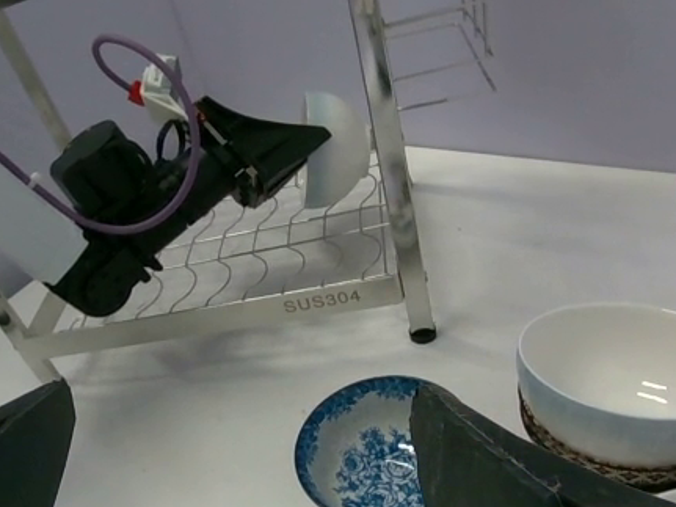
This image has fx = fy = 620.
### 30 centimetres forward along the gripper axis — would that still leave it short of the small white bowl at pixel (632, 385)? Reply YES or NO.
NO.

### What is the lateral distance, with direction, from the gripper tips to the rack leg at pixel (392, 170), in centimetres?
Right 10.0 centimetres.

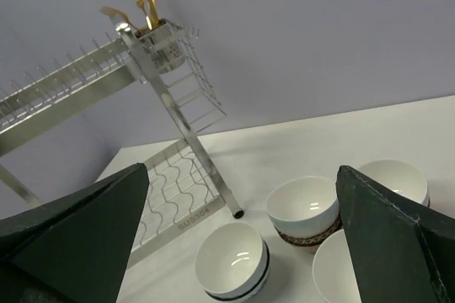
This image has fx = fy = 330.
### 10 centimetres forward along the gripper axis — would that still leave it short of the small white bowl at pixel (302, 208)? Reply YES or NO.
YES.

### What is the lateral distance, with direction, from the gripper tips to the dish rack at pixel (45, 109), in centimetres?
Left 29.5 centimetres.

